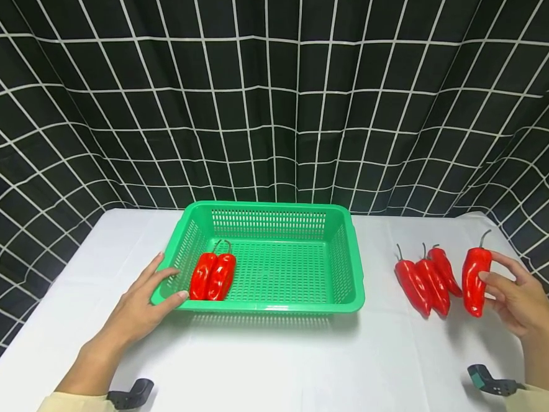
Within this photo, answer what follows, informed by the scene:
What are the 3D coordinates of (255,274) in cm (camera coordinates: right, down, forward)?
(-3.9, 15.8, 61.4)

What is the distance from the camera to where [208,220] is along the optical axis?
666 mm

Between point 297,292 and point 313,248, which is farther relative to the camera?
point 313,248

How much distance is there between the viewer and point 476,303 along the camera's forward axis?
41.7 cm

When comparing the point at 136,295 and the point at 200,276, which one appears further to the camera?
the point at 200,276

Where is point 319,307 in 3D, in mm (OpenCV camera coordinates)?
(72, 182, 469)

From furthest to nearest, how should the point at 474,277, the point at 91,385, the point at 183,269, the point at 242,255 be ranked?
the point at 242,255 → the point at 183,269 → the point at 474,277 → the point at 91,385

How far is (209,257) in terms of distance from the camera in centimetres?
61.3

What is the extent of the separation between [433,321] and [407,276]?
0.329ft

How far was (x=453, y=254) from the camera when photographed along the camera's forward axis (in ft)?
2.105

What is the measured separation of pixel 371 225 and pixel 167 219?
1.669ft

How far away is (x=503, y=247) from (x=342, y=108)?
1.700ft

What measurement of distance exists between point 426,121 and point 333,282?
1.297 ft

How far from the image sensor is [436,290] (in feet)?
1.793

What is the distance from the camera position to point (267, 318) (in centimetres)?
54.0

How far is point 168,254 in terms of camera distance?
0.542 m

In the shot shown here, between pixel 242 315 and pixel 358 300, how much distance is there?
21.8 centimetres

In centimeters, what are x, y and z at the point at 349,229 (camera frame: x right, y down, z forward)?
(15.0, 5.2, 57.9)

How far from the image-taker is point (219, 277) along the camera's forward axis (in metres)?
0.577

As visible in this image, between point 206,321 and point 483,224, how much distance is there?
0.702 m

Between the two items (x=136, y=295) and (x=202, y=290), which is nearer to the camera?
(x=136, y=295)

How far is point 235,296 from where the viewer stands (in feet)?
1.907

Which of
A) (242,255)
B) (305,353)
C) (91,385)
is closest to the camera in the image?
(91,385)
